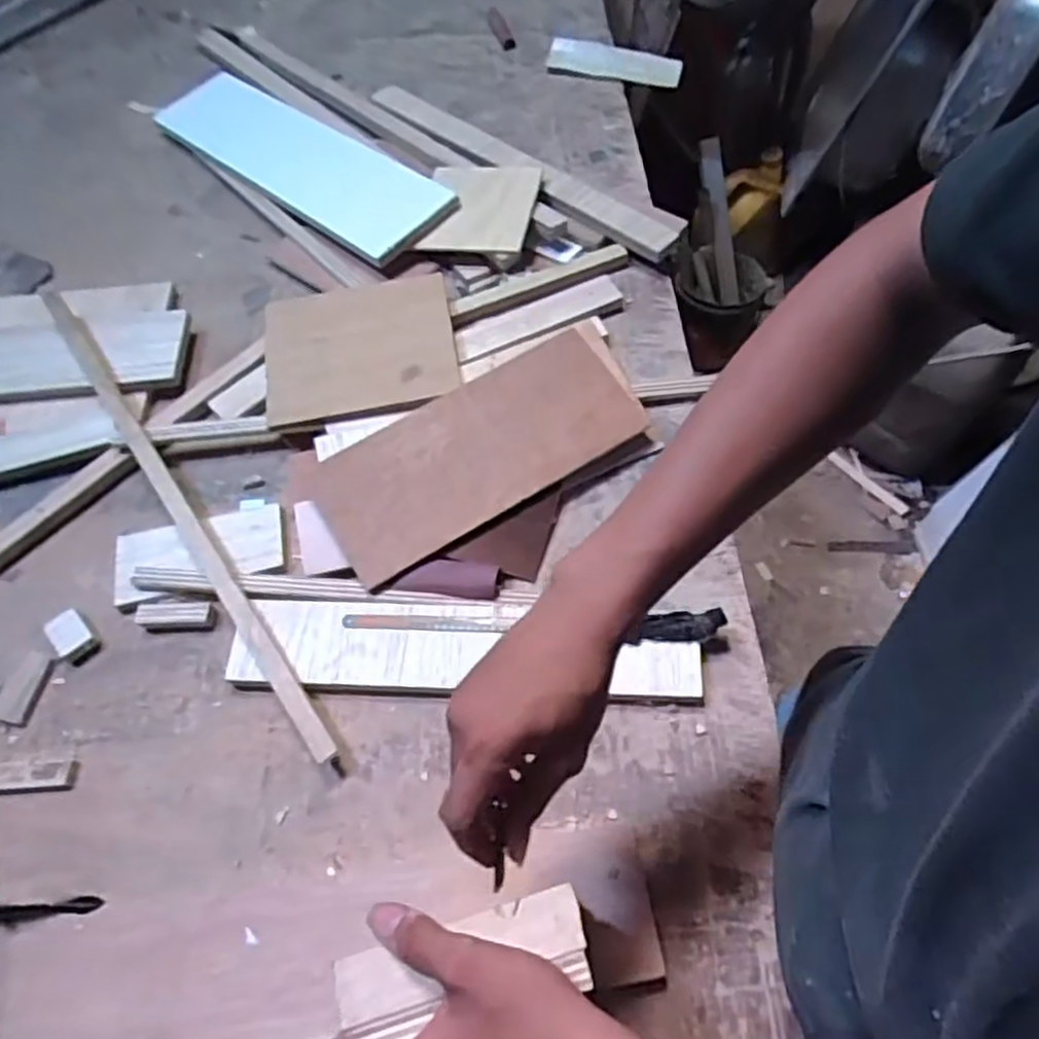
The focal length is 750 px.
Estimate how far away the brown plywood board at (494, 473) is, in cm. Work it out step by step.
Edge pixels: (330, 533), (618, 371)
Real span: about 31.4 cm
Span in the image = sqrt((618 - 330)^2 + (533 - 371)^2) = 330 px
Distance from the camera = focal length * real span / span in the image = 750 * 31.4 / 330 = 71.4 cm
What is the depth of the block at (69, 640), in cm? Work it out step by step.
Edge pixels: (56, 615), (86, 659)
Real span: about 4.8 cm
Span in the image = sqrt((86 - 56)^2 + (659 - 615)^2) = 53 px
Distance from the camera = focal length * real span / span in the image = 750 * 4.8 / 53 = 67.9 cm
